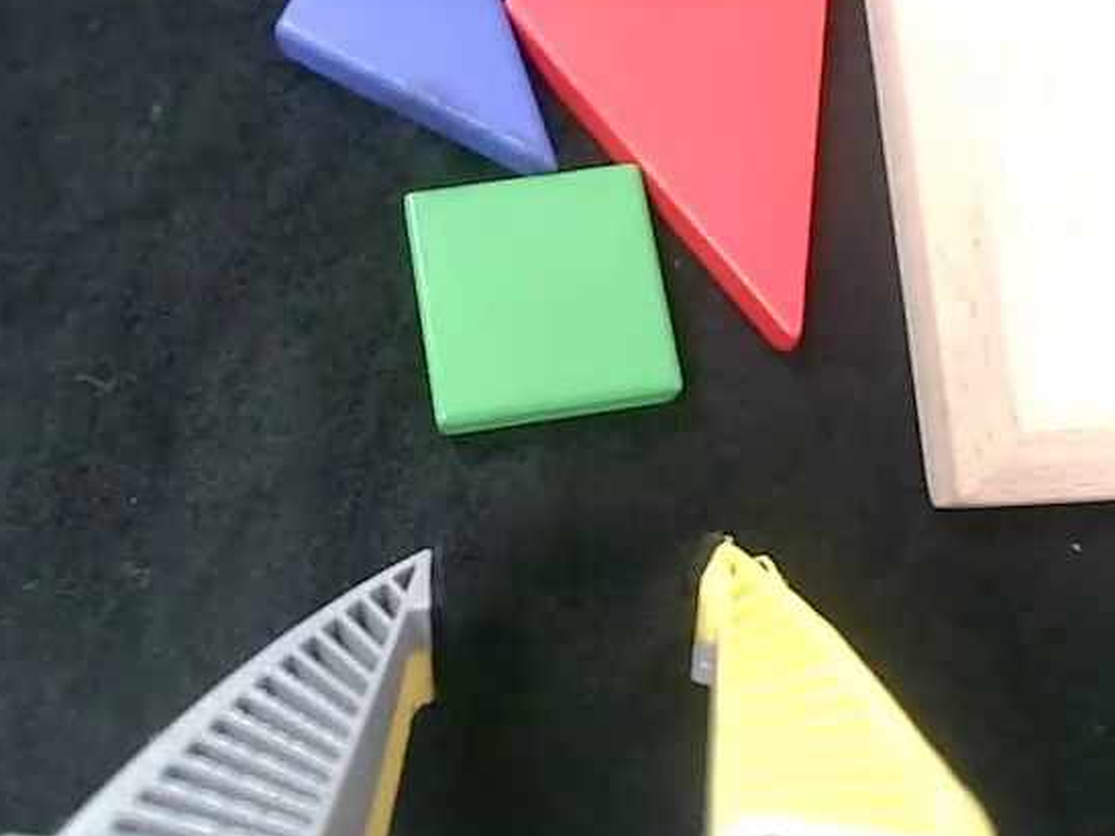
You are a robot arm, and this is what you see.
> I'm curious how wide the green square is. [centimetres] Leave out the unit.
3.5
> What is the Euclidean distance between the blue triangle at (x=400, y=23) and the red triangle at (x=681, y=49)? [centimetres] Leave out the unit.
4.2
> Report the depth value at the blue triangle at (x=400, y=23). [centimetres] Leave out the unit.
13.9
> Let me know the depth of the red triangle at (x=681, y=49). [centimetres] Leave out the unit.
13.9
